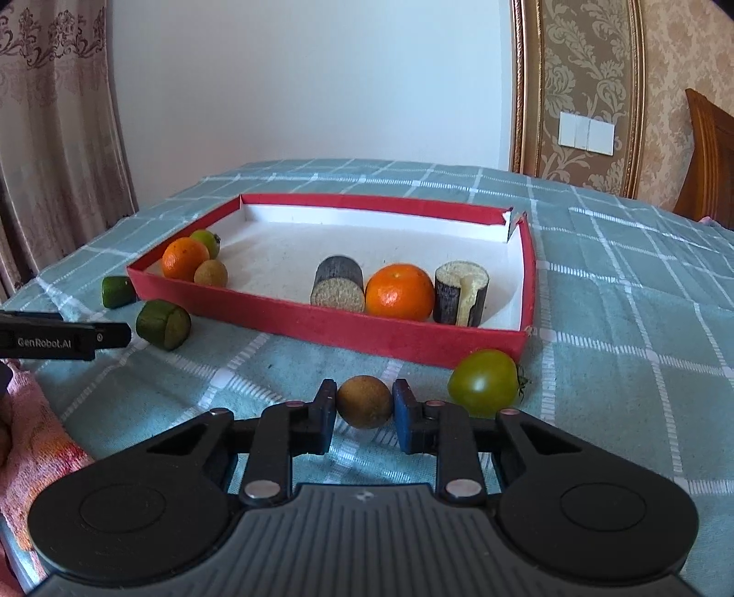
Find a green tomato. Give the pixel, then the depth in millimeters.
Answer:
(483, 382), 145 millimeters

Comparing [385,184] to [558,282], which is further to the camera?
[385,184]

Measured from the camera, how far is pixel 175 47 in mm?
704

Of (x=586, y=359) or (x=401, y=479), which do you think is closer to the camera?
(x=401, y=479)

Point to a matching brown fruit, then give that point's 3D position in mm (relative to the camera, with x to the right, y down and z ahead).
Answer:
[210,273], at (-120, -27, 248)

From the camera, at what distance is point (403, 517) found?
0.049 meters

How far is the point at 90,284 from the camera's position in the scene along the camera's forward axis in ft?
1.001

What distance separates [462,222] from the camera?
32.1 cm

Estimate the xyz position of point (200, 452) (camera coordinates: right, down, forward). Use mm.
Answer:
(-36, 32, 65)

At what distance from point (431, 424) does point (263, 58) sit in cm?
100.6

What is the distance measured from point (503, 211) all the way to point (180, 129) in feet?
3.315

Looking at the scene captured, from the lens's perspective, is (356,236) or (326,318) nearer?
(326,318)

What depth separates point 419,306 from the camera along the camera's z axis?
0.655 feet

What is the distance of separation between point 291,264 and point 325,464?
193 mm

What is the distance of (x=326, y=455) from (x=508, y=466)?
9.8 centimetres

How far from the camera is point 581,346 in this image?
0.637ft

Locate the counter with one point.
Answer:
(619, 321)

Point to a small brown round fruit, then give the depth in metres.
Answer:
[365,401], 0.123 metres

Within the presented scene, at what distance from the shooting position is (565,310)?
0.228 m

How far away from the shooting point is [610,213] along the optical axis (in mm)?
412

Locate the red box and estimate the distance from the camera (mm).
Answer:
(320, 329), 201 mm

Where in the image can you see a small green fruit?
(205, 241)

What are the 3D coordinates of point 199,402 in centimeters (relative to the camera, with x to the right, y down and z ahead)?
(-9.4, 5.4, 17.5)
